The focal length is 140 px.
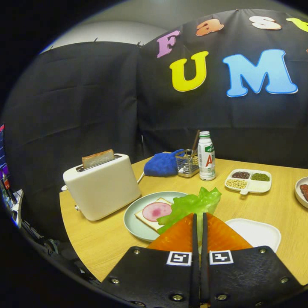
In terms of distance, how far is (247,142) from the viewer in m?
0.56

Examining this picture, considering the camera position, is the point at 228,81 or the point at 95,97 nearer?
the point at 228,81

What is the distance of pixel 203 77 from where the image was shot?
2.147 ft

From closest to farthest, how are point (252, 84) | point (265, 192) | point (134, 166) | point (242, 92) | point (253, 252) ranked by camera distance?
1. point (253, 252)
2. point (265, 192)
3. point (252, 84)
4. point (242, 92)
5. point (134, 166)

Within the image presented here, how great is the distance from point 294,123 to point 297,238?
537 mm

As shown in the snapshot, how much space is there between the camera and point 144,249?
0.226 feet

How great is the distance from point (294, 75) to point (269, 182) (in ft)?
1.86

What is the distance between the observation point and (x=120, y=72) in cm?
105.9

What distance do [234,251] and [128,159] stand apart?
403 millimetres

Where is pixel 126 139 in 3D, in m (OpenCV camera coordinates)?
(-0.249, -0.144, 1.240)

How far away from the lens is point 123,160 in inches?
16.48

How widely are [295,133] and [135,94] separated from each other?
125.8cm

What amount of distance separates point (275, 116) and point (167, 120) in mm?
690

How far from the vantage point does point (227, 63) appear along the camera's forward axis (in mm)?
510

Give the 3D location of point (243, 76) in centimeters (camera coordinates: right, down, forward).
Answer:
(38.5, -45.1, 47.0)

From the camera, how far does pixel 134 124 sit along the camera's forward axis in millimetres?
1259

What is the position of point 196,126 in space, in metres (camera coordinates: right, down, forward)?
(0.246, -0.187, 0.784)

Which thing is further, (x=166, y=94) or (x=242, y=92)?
(x=166, y=94)

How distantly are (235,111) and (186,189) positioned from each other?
0.49 m

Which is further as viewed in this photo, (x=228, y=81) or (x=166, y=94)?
(x=166, y=94)

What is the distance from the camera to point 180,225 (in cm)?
10.9

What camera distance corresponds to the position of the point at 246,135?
0.56 m

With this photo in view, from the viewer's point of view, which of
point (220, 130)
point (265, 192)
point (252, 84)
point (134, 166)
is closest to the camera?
point (265, 192)
